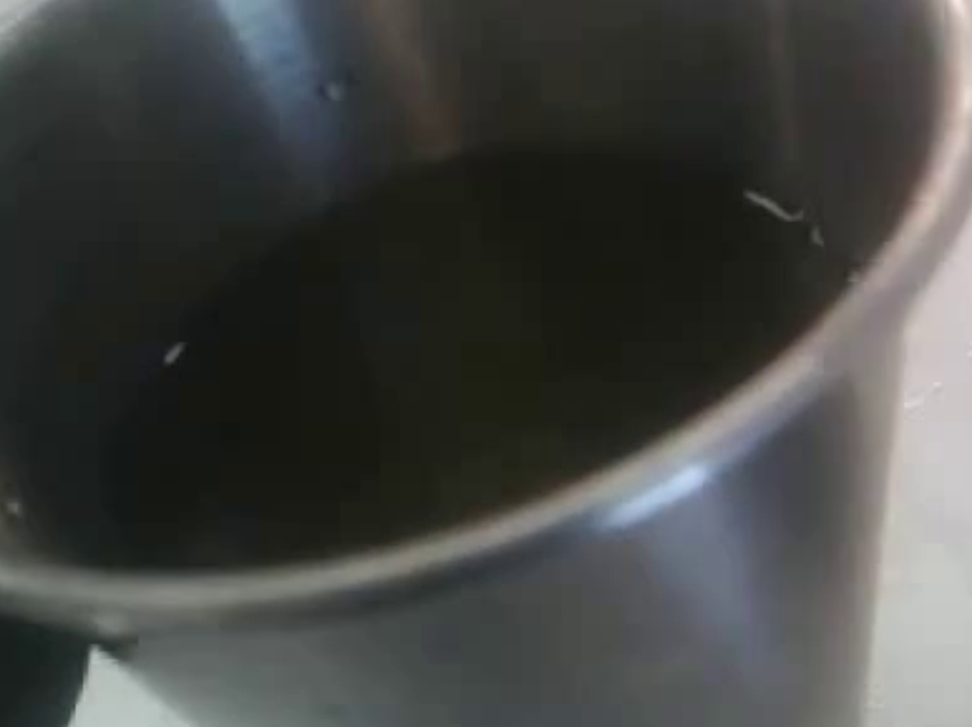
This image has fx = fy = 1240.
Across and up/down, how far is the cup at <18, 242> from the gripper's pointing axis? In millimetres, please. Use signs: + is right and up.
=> [-53, 37]
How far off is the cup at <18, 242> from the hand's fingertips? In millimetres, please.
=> 66
